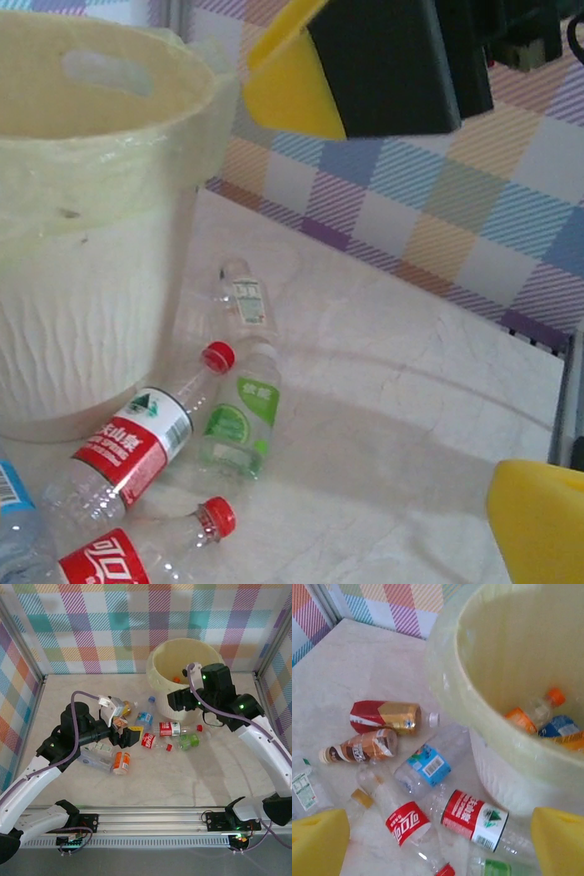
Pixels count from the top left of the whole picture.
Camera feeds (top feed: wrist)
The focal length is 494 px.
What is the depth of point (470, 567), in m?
0.419
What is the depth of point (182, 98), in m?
0.406
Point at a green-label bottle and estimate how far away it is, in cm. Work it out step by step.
Pixel: (242, 420)
Edge pixels: (219, 395), (275, 415)
Size in the image = √((275 − 219)² + (415 − 395)²) = 59 px
True size ≈ 5.4 cm
Distance from the camera = focal length × true size ÷ size in the image = 494 × 5.4 ÷ 59 = 45.2 cm
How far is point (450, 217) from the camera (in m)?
0.719
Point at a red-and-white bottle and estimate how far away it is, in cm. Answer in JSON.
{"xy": [138, 433], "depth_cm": 39.9}
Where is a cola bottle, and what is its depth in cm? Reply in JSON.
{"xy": [112, 565], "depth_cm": 32.2}
